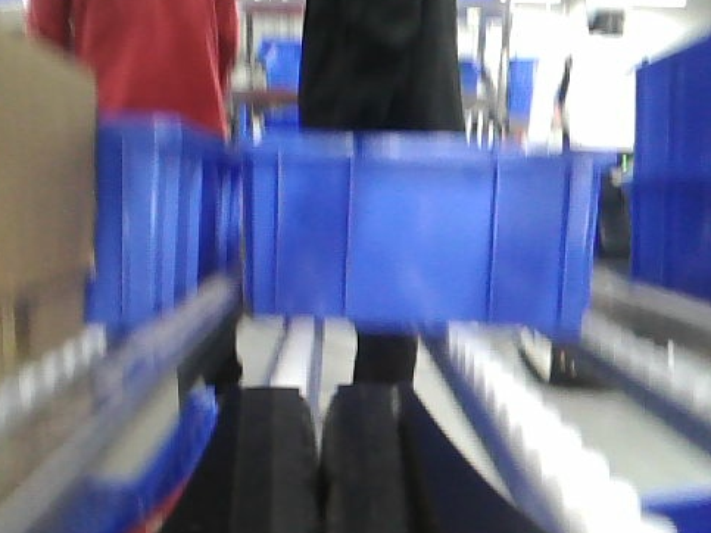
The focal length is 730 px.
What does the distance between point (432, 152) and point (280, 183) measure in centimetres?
14.2

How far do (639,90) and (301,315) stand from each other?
0.544 m

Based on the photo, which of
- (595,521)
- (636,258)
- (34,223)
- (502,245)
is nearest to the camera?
(595,521)

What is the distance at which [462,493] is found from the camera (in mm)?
87

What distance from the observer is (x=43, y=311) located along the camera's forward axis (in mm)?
502

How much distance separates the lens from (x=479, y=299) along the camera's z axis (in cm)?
68.9

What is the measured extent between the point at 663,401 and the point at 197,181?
0.497 metres

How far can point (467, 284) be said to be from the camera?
0.688 m

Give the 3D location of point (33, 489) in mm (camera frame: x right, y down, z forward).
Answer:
(-136, 94, 305)

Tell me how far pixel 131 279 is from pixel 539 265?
0.370 meters

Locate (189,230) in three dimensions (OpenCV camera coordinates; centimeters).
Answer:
(-17.7, -3.8, 76.0)

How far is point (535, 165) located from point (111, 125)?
379 millimetres

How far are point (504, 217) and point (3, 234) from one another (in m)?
0.435

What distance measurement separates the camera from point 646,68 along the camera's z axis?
0.919 m

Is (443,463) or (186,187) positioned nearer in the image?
(443,463)

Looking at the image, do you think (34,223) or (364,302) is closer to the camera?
(34,223)

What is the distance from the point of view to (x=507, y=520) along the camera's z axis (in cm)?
8.2

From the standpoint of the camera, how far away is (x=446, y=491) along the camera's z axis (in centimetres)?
8.8

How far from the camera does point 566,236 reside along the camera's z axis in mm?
678

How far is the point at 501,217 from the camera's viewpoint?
26.77 inches

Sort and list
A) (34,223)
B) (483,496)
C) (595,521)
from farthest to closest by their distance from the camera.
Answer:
(34,223), (595,521), (483,496)

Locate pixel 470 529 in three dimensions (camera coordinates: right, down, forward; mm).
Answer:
(12, 28, 80)
